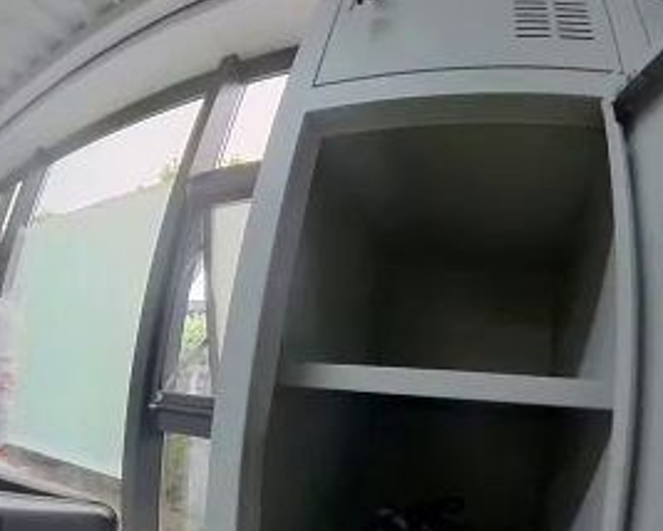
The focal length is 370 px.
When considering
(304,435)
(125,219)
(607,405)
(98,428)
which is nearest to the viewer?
(607,405)

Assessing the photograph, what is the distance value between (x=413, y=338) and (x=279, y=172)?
38.9 centimetres

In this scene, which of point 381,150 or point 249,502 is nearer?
point 249,502

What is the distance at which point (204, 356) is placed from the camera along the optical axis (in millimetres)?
1353

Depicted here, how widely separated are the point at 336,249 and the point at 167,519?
1.374 metres

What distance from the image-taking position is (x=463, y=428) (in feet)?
1.745

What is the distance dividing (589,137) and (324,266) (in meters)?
0.268

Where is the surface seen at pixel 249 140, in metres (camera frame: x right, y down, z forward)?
(-0.333, -0.511, 1.590)

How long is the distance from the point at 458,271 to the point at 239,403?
1.536 ft

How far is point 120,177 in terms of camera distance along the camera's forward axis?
6.174 ft

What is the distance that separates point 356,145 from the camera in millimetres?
360

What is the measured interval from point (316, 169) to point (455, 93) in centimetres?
13.7

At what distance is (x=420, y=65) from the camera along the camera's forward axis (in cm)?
31.7

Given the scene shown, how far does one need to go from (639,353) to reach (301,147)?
298 millimetres

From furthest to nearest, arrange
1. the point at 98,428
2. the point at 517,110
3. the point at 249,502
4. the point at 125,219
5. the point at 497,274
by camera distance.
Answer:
the point at 125,219
the point at 98,428
the point at 497,274
the point at 517,110
the point at 249,502

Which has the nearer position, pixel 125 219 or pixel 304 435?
pixel 304 435

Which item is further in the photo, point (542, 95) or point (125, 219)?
point (125, 219)

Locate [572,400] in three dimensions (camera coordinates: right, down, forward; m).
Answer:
(0.170, 0.088, 0.217)

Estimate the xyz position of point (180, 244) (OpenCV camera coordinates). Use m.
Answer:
(-0.568, -0.095, 1.450)

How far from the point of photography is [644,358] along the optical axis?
0.538 ft

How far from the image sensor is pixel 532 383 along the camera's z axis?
0.769 feet

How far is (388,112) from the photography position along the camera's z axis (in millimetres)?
321

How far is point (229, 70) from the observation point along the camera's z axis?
1.692 meters
